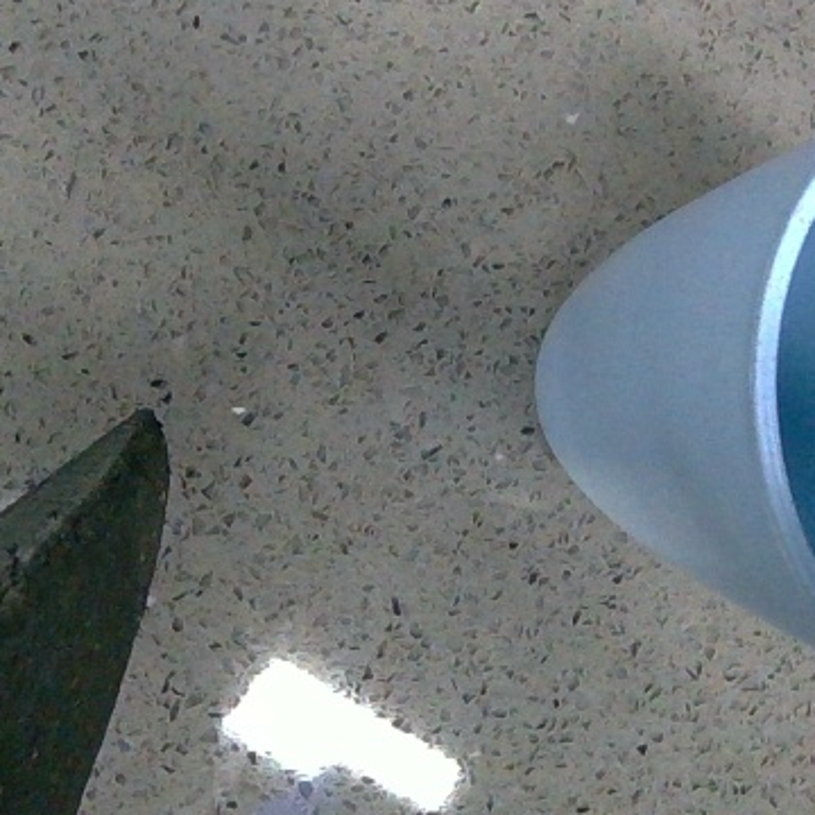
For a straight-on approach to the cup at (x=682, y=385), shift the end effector 2.0 cm right and 0.2 cm up.
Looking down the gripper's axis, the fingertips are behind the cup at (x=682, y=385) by 1.4 cm.
